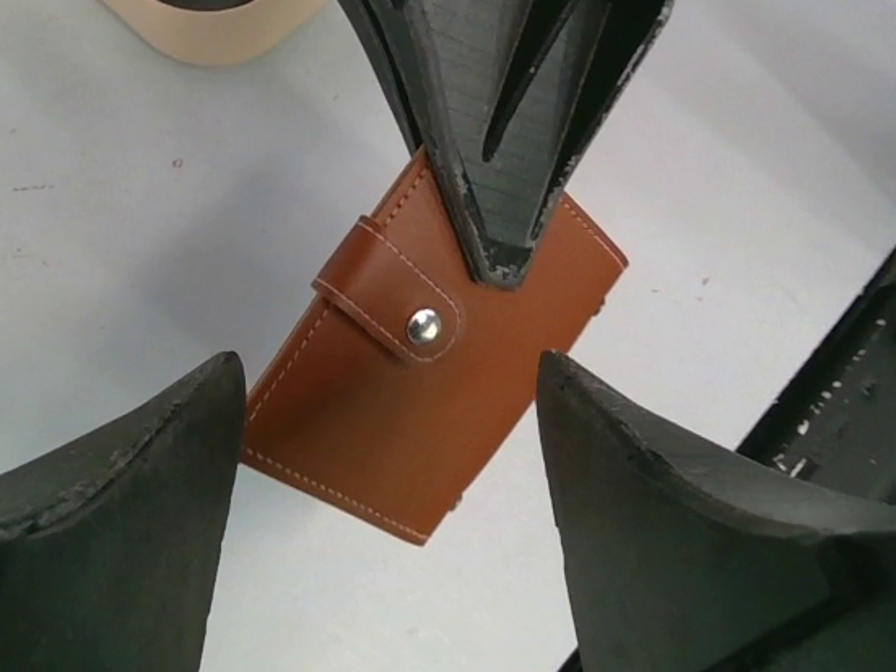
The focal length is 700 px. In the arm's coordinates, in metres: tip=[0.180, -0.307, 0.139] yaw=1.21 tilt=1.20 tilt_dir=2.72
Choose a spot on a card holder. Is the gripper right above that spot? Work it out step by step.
Card holder: at (391, 397)
Going straight down, the gripper lands at: (374, 390)
Gap right in the image ~ 0.004 m
Gap up in the image ~ 0.000 m
Image right, in the arm's axes = (cos(yaw), sin(yaw)) = (cos(1.21), sin(1.21)) = (0.353, 0.936)
Image up, in the arm's axes = (-sin(yaw), cos(yaw)) = (-0.936, 0.353)
Move = gap right * image right + gap up * image up = 0.004 * (0.353, 0.936) + 0.000 * (-0.936, 0.353) = (0.001, 0.004) m
New position = tip + move = (0.180, -0.307) + (0.001, 0.004) = (0.181, -0.303) m
Length of the move = sqrt(0.001**2 + 0.004**2) = 0.004 m
Lined up (within 0.02 m)? 0.004 < 0.02, so yes
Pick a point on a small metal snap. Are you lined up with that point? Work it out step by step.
Small metal snap: at (425, 324)
Going straight down, the gripper lands at: (374, 390)
Gap right in the image ~ 0.011 m
Gap up in the image ~ 0.016 m
Image right, in the arm's axes = (cos(yaw), sin(yaw)) = (cos(1.21), sin(1.21)) = (0.353, 0.936)
Image up, in the arm's axes = (-sin(yaw), cos(yaw)) = (-0.936, 0.353)
Move = gap right * image right + gap up * image up = 0.011 * (0.353, 0.936) + 0.016 * (-0.936, 0.353) = (-0.011, 0.016) m
New position = tip + move = (0.180, -0.307) + (-0.011, 0.016) = (0.169, -0.291) m
Length of the move = sqrt((-0.011)**2 + 0.016**2) = 0.019 m
Lined up (within 0.02 m)? 0.019 < 0.02, so yes
